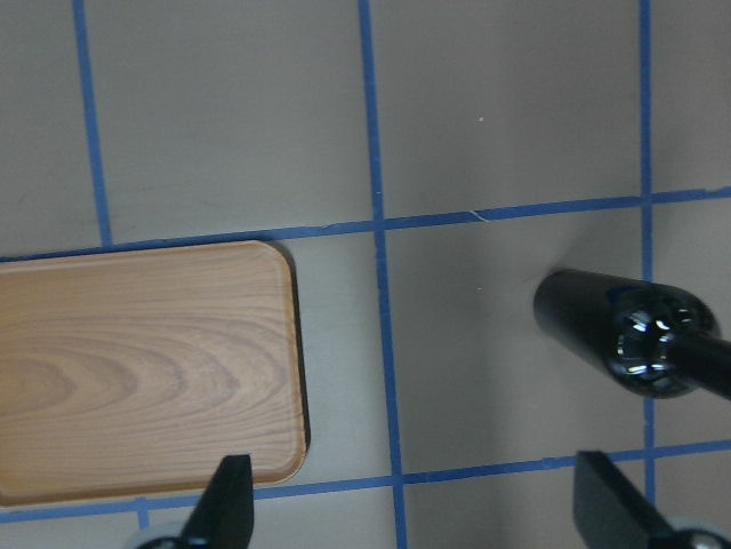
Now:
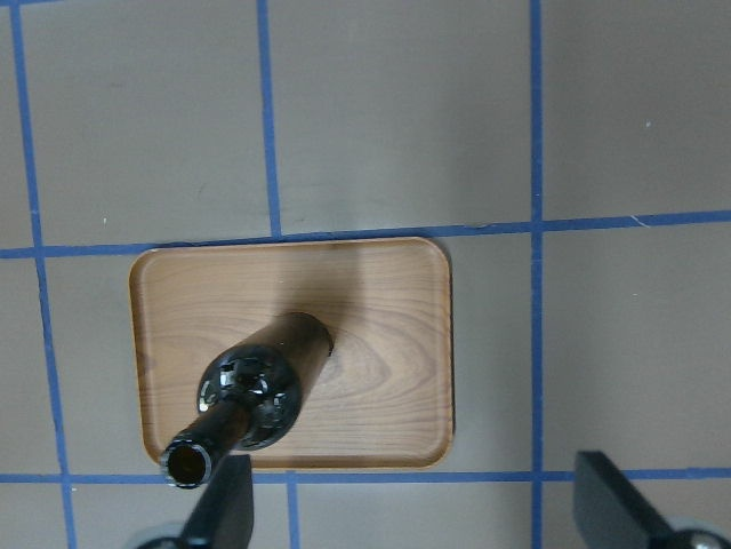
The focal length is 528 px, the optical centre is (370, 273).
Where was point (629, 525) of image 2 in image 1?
on the gripper
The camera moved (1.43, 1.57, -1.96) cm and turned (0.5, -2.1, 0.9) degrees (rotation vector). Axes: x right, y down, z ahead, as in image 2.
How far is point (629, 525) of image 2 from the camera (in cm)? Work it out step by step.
Same point in image 1: it moves with the camera, so can't triangulate
Depth by eye ≈ 11.5 cm
